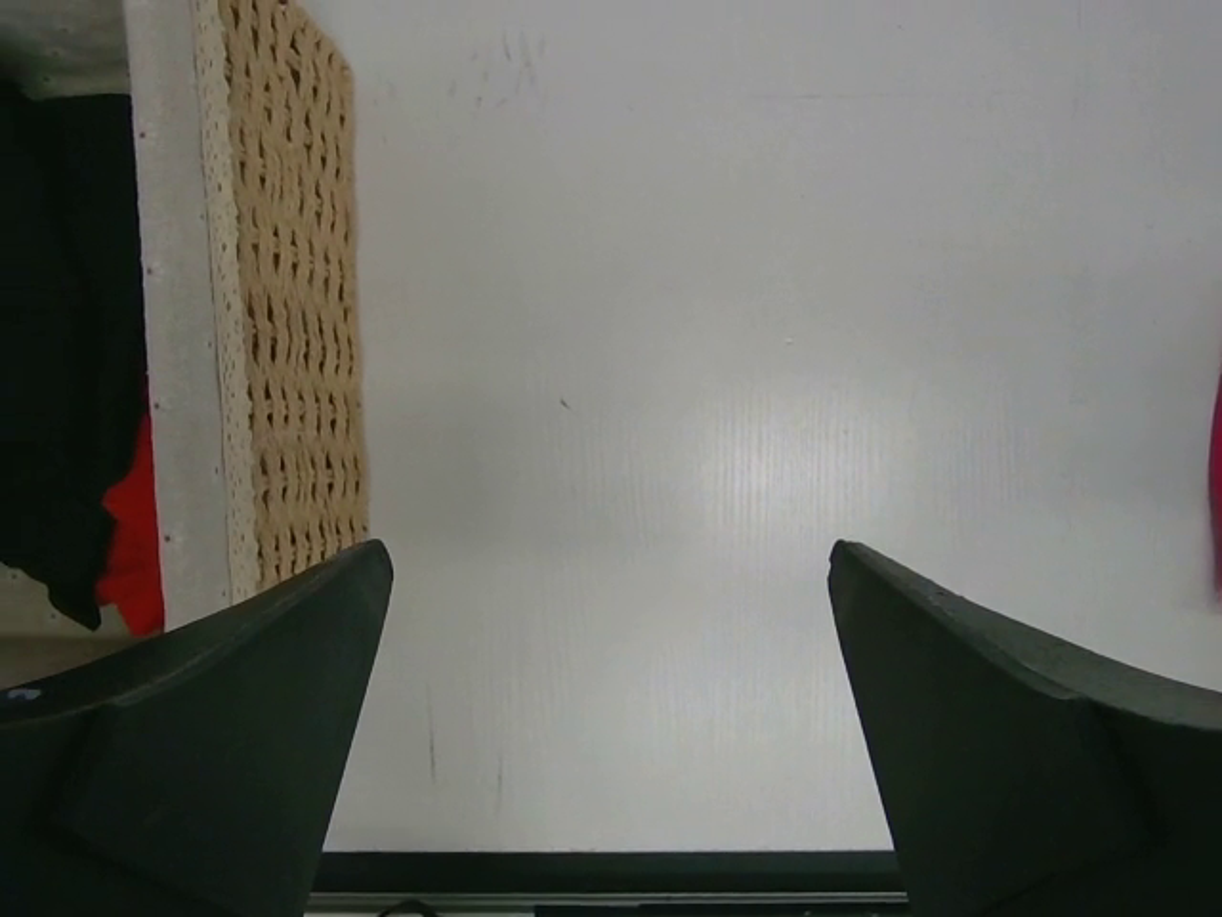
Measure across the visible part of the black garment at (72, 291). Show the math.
Actual span ≈ 25.8 cm
Opposite edges: (72, 98), (72, 616)
Span in pixels = 616 − 98 = 518 px
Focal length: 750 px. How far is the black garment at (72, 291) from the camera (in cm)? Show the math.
Distance from the camera = focal length × actual span ÷ span in pixels = 750 × 25.8 ÷ 518 = 37.4 cm
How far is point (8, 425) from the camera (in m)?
0.35
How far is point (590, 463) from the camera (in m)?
0.44
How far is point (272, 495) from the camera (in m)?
0.33
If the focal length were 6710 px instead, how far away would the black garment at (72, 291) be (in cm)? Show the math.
Distance from the camera = focal length × actual span ÷ span in pixels = 6710 × 25.8 ÷ 518 = 334.2 cm
